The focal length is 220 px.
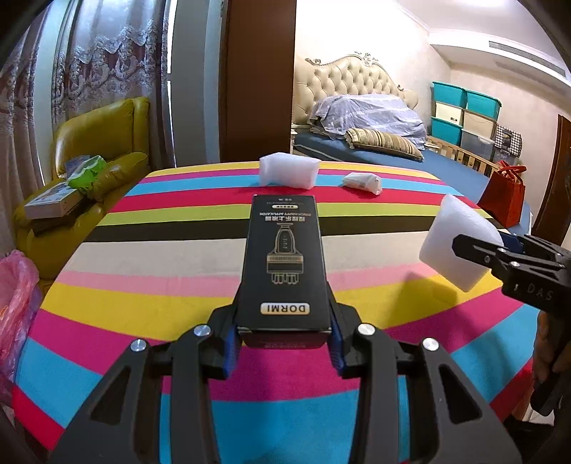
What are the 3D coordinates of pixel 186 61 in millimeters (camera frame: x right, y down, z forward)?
(-669, -1174, 1020)

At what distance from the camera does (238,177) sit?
1.350ft

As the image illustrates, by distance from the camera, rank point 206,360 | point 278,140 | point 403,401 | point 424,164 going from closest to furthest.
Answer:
point 206,360, point 403,401, point 278,140, point 424,164

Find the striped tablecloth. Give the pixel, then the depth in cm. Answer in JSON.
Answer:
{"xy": [143, 296], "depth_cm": 16.7}

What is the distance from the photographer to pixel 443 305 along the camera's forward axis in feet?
0.55

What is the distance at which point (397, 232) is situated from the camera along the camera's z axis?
269mm

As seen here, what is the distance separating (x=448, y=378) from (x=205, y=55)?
1.72m

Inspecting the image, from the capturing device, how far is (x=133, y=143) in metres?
1.10

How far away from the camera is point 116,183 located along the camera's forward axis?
73.6 centimetres

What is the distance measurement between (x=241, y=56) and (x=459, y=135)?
120.77 inches

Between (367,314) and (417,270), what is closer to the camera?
(367,314)

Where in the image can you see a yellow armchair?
(100, 143)

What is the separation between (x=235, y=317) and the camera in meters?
0.09

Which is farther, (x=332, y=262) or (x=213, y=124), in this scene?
(x=213, y=124)

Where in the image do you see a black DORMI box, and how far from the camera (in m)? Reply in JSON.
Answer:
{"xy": [284, 261], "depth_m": 0.105}

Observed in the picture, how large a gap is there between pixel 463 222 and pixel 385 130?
1.84 metres

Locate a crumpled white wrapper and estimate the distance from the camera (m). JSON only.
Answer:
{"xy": [362, 182], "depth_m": 0.358}

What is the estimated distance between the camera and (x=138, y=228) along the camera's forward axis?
0.26m

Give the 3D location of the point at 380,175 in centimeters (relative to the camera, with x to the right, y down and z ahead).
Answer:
(22.4, -14.1, 47.0)

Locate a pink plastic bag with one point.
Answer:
(14, 296)

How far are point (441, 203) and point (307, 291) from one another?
0.520ft

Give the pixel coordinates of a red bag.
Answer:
(505, 193)

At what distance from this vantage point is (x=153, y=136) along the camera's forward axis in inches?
52.79
